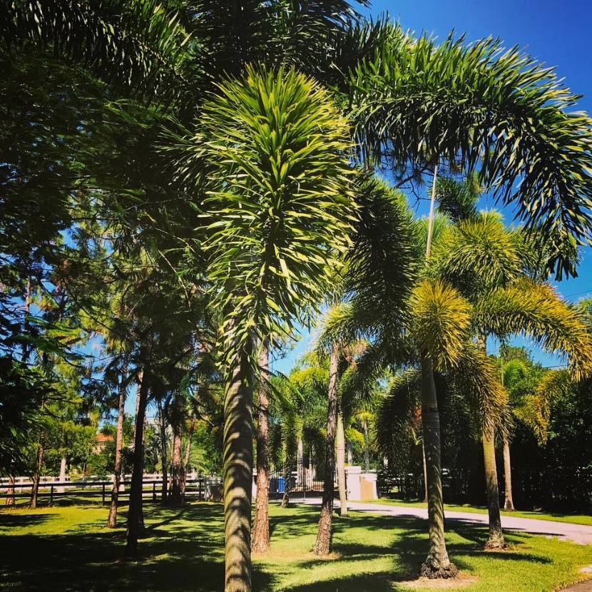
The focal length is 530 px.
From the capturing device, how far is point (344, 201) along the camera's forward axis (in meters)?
3.45

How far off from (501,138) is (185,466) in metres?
28.4

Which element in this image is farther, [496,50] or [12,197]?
[12,197]

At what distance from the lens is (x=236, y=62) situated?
16.6 feet

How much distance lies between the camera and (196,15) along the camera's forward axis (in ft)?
18.1

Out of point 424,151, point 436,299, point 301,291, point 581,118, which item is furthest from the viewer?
point 436,299

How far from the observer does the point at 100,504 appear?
29469 mm

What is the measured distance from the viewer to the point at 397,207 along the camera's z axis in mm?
7059

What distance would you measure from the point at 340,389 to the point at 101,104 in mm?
16305

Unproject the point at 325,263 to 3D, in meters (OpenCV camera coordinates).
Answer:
(0.18, -0.20, 3.20)

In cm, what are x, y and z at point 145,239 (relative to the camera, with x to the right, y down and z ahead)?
(-208, -78, 736)

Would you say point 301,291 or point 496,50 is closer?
point 301,291

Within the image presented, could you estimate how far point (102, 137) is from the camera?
19.4 ft

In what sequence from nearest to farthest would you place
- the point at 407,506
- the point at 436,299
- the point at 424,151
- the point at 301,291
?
the point at 301,291 → the point at 424,151 → the point at 436,299 → the point at 407,506

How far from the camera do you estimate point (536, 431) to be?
1841 cm

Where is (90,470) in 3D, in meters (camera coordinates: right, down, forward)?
(-18.57, 15.80, 48.22)

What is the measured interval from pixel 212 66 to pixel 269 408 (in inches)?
738

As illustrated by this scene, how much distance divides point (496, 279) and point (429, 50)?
6.89 metres

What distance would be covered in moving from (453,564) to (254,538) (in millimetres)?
5400

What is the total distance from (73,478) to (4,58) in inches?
1709

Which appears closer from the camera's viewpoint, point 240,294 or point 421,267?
point 240,294

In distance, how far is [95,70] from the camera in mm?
5121

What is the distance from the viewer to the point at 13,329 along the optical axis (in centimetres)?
704
